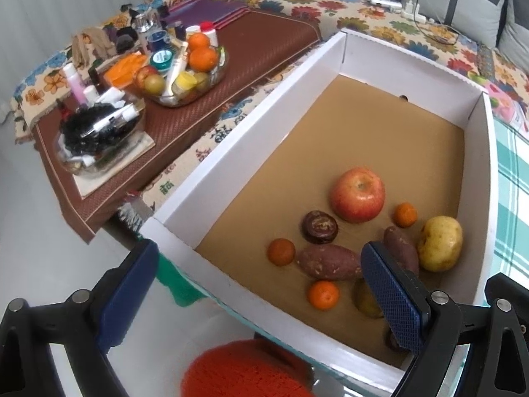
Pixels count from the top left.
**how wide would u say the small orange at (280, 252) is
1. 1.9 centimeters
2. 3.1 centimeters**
2

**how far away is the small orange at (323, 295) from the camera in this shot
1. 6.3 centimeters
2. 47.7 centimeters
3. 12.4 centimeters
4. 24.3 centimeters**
4

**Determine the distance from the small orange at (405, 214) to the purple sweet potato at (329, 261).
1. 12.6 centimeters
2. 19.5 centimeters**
1

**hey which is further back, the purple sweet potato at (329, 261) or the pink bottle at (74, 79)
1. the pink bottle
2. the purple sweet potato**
1

